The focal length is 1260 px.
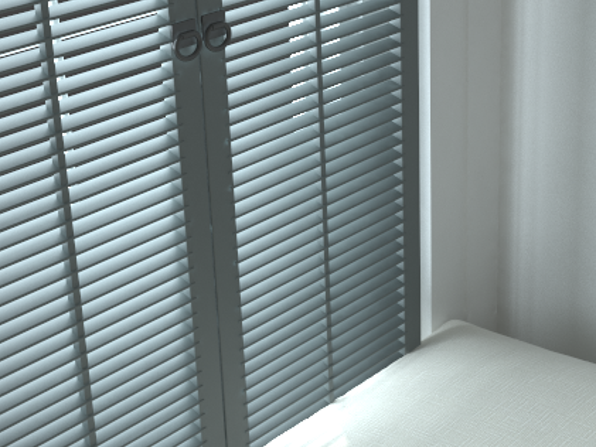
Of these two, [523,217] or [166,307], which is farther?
[523,217]

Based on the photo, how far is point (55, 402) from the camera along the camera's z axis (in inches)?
54.1

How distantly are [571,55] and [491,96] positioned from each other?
0.46 ft

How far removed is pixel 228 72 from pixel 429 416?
0.54m

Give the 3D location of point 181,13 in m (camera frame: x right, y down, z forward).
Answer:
(-0.13, -0.24, 1.40)

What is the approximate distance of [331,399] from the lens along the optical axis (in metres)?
1.79

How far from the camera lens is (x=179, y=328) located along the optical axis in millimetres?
1522

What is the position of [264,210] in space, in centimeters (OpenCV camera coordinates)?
(-4, -2, 160)

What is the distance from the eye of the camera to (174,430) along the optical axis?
60.6 inches

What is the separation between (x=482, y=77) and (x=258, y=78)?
54 cm

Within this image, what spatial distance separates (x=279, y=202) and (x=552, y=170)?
55cm

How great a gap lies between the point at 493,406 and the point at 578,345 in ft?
1.34

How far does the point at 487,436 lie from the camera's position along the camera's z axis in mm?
1629

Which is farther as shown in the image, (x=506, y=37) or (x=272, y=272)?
(x=506, y=37)

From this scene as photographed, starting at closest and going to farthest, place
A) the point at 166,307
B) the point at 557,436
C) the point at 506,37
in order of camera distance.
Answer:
the point at 166,307 → the point at 557,436 → the point at 506,37

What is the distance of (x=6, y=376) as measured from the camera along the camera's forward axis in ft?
4.37

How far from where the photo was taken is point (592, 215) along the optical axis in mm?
1963

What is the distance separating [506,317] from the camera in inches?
83.8

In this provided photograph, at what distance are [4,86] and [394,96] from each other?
27.0 inches

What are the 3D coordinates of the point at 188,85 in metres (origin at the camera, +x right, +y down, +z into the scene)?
(-0.12, -0.16, 1.43)

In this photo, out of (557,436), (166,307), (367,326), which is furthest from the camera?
(367,326)

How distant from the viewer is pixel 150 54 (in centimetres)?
139

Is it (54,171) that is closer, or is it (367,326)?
(54,171)
